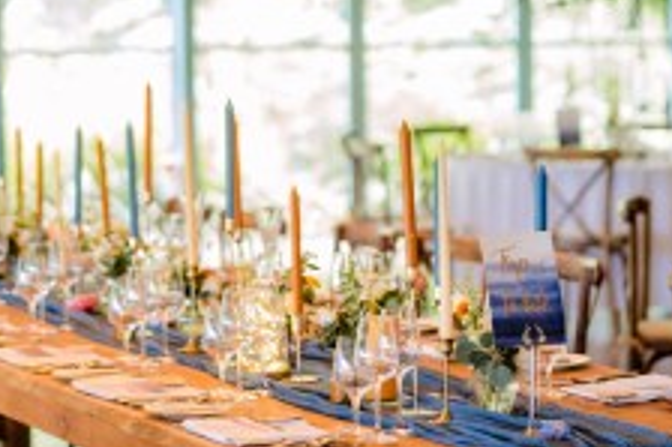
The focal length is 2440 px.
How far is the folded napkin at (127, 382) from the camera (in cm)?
523.8
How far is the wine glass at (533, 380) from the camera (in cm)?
484.4
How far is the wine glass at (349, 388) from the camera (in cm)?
473.0
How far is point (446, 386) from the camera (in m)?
4.850
